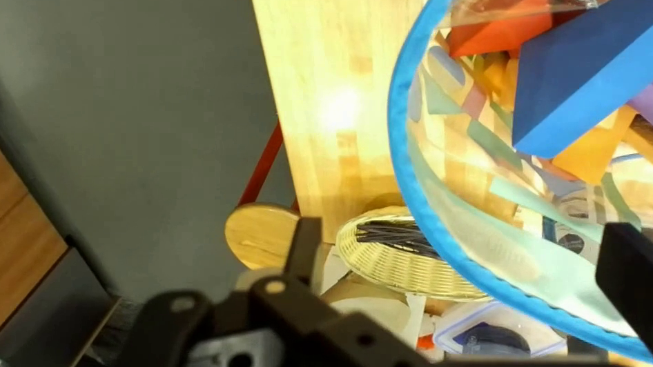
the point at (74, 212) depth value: 3.12 meters.
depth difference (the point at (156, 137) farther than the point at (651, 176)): 1.89 meters.
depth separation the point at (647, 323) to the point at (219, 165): 2.27 meters.
